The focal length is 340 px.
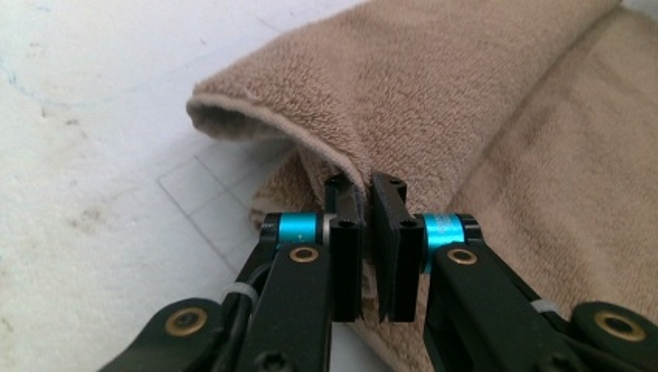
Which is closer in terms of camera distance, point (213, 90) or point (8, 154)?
point (213, 90)

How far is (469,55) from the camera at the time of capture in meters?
0.16

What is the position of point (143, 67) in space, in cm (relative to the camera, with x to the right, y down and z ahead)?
(-10.1, -6.5, 18.2)

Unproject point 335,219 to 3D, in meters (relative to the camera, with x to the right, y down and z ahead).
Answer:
(0.002, 0.008, 0.079)

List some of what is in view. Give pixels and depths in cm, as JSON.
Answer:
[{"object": "towel", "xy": [435, 93], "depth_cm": 13.5}]

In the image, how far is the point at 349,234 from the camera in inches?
3.01

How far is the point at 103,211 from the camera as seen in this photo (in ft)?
0.44

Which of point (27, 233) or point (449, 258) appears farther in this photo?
point (27, 233)

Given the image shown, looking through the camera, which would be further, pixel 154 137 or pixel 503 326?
pixel 154 137

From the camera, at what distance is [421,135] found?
0.12 meters

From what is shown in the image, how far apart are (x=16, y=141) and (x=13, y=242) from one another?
51mm

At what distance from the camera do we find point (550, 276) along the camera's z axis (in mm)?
128

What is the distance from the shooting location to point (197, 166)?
152 mm

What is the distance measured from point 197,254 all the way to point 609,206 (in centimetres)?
19.3

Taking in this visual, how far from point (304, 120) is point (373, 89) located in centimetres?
4.5

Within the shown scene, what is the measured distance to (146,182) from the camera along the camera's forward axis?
0.473ft

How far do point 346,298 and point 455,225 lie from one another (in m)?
0.03

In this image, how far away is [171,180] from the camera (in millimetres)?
146
